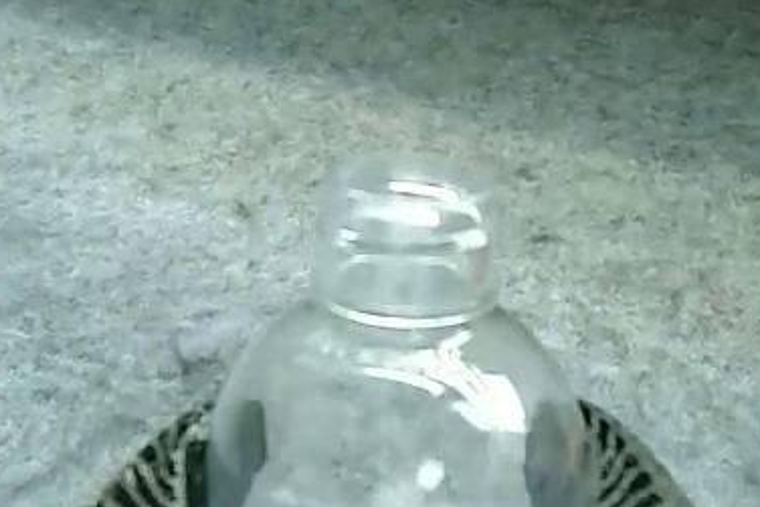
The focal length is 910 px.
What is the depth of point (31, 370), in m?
0.251
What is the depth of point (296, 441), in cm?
9.9
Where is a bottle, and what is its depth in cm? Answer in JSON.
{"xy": [397, 441], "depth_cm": 9.6}
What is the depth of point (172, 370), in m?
0.250
